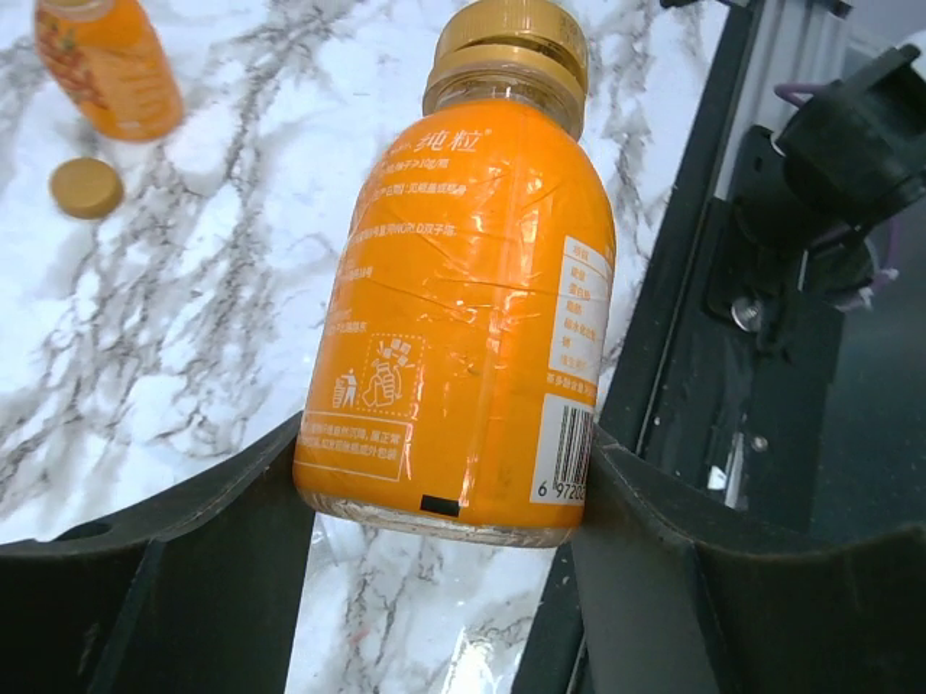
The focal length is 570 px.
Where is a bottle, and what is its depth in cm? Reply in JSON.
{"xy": [449, 415], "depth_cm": 9.7}
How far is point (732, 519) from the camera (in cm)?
7.8
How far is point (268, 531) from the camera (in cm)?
10.5
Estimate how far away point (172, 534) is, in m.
0.073
